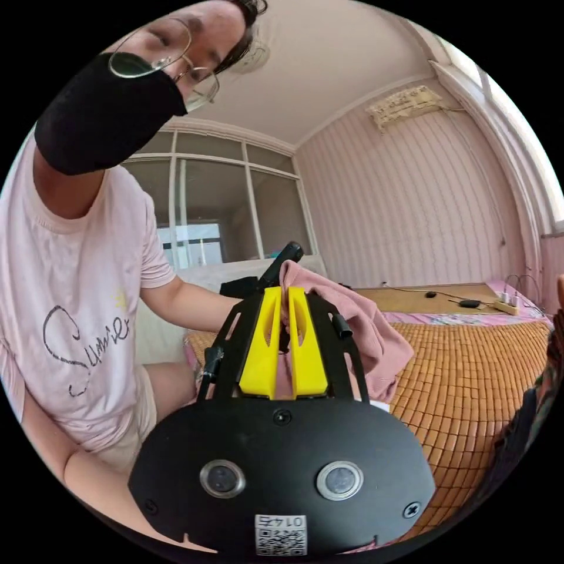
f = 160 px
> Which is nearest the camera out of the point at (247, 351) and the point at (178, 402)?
The point at (247, 351)
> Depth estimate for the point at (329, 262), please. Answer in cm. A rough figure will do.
227 cm
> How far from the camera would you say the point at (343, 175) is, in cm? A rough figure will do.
177 cm
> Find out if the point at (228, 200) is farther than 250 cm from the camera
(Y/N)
N
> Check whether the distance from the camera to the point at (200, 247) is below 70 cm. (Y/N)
N
